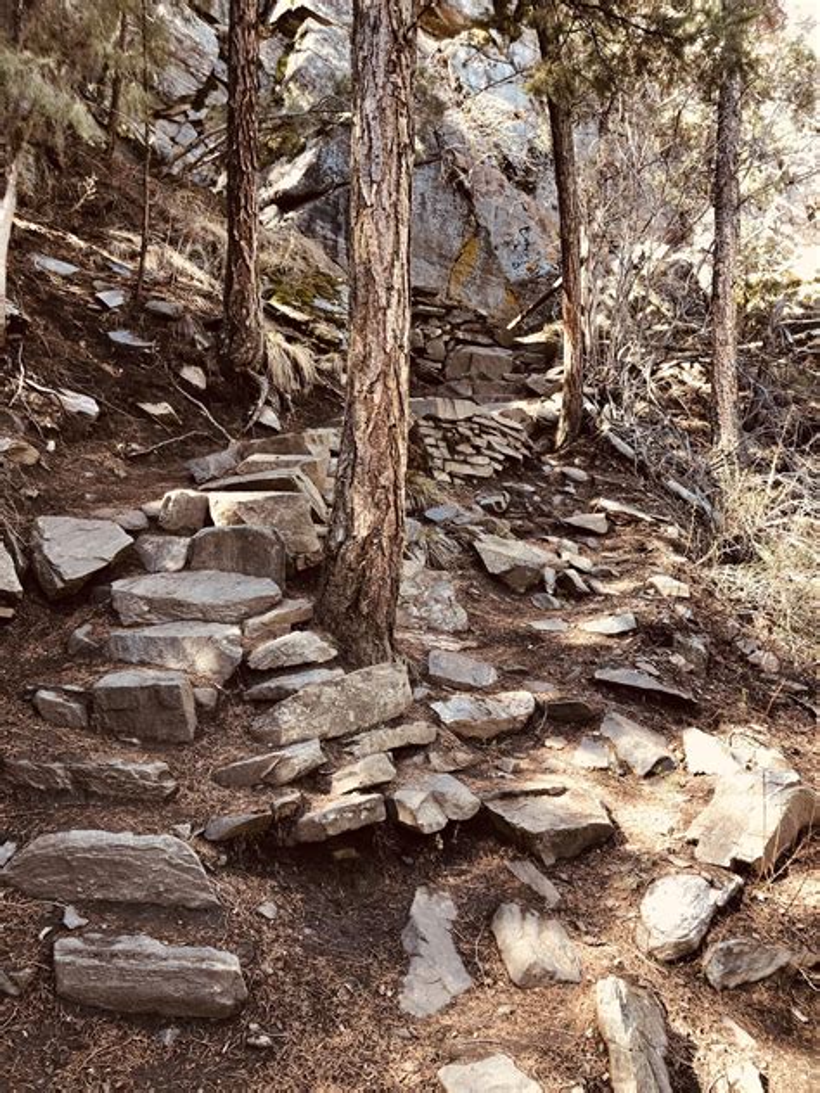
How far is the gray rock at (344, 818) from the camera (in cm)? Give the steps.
Edges: (291, 833), (385, 802)
Physical span ≈ 41.2 cm
Span in the image = √((385 − 291)² + (833 − 802)²) = 99 px
Focal length ≈ 770 px
Distance from the camera = focal length × physical span / span in the image = 770 × 41.2 / 99 = 320.4 cm
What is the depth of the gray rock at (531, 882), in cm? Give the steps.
Edges: (507, 860), (558, 908)
Physical span ≈ 29.9 cm
Span in the image = √((558 − 507)² + (908 − 860)²) = 70 px
Distance from the camera = focal length × physical span / span in the image = 770 × 29.9 / 70 = 328.9 cm
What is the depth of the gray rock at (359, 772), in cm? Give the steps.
Edges: (330, 782), (394, 765)
Physical span ≈ 30.2 cm
Span in the image = √((394 − 330)² + (782 − 765)²) = 66 px
Distance from the camera = focal length × physical span / span in the image = 770 × 30.2 / 66 = 352.3 cm
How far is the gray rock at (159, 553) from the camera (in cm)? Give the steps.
Edges: (134, 549), (189, 549)
Physical span ≈ 33.9 cm
Span in the image = 189 − 134 = 55 px
Distance from the camera = focal length × physical span / span in the image = 770 × 33.9 / 55 = 474.6 cm
